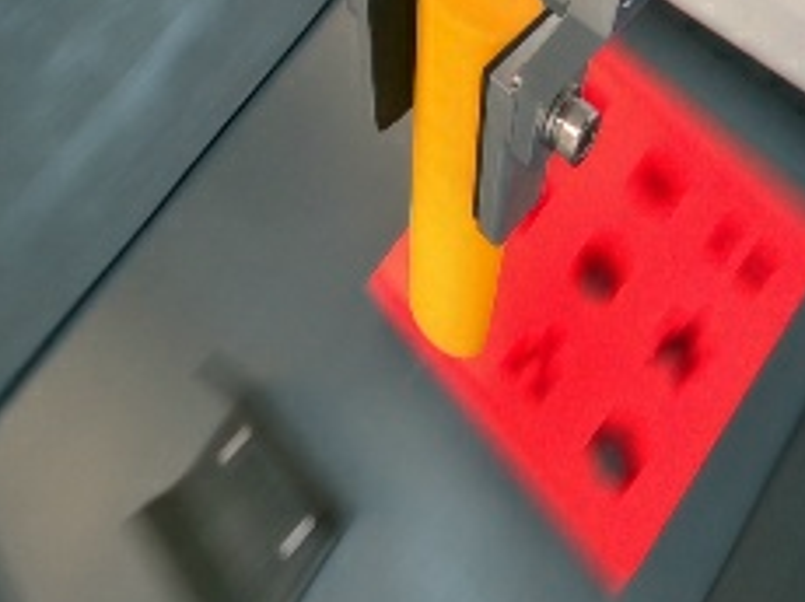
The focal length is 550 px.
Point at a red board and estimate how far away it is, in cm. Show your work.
Pixel: (649, 285)
Edges: (488, 435), (770, 168)
Apparent span = sqrt((770 - 488)**2 + (435 - 168)**2) = 388 px
Real span ~ 28.9 cm
Distance = focal length * real span / apparent span = 550 * 28.9 / 388 = 41.0 cm
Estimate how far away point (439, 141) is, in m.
0.14
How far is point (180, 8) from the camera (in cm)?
49.6
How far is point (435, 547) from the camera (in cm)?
39.9
